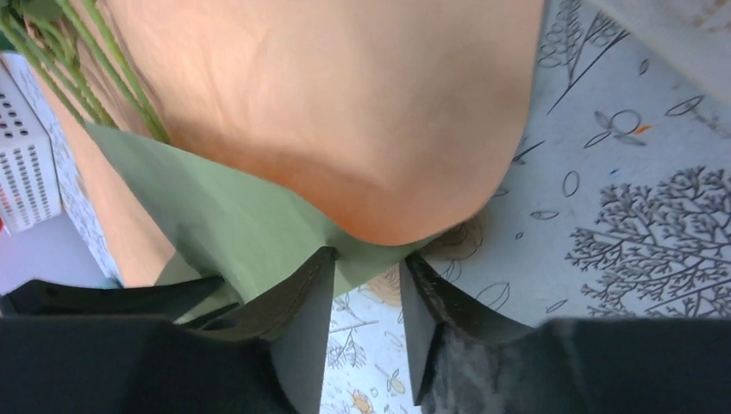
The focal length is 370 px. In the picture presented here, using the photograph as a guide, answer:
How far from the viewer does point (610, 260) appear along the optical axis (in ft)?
0.338

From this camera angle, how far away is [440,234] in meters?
0.137

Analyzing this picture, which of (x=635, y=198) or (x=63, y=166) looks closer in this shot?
(x=635, y=198)

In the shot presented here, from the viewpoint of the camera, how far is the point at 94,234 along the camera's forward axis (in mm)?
588

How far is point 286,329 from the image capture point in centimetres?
7.1

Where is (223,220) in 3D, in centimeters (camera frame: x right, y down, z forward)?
(-8.1, 0.5, 20.8)

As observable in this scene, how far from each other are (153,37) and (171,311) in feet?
0.597

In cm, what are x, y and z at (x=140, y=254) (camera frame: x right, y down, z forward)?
(-27.3, 5.1, 44.1)

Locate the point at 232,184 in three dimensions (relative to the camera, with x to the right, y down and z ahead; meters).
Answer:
(-0.065, -0.013, 0.176)

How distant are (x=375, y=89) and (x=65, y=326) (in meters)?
0.112

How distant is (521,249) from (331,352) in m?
0.152

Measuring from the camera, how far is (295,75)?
151 millimetres

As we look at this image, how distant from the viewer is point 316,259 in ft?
0.429

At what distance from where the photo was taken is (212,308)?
29.7cm

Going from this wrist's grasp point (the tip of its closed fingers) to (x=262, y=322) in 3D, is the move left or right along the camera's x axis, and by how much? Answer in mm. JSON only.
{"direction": "left", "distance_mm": 21}

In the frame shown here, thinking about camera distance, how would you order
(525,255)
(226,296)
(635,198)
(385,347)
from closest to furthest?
(635,198), (525,255), (385,347), (226,296)

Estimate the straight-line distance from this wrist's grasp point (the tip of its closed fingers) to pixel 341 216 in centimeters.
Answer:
2.1

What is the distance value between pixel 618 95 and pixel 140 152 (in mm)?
232

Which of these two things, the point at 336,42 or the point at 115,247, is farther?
the point at 115,247

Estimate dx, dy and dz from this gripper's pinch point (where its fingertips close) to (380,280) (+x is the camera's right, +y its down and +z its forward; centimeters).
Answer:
(0.6, 1.4, 2.2)

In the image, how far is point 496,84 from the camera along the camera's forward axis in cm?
10.4

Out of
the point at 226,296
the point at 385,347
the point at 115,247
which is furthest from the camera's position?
the point at 115,247

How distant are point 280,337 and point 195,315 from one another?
266 mm

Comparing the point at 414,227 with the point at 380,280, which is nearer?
the point at 414,227

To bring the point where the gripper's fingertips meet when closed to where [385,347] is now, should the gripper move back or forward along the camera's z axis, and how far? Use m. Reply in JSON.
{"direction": "forward", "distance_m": 0.041}

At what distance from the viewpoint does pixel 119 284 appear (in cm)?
62.4

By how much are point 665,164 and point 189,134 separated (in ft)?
0.746
